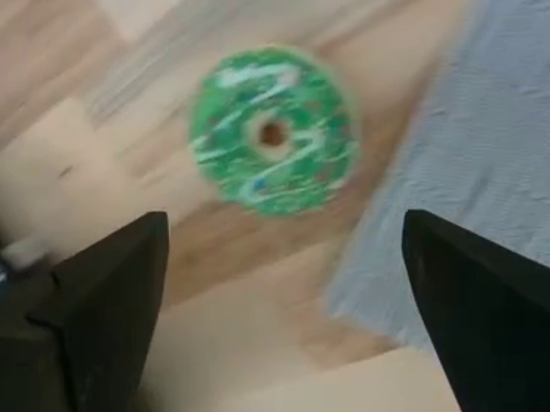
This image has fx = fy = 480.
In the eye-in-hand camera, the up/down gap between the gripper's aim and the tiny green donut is 0.6 inches up.
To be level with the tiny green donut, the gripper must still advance 1.4 inches.
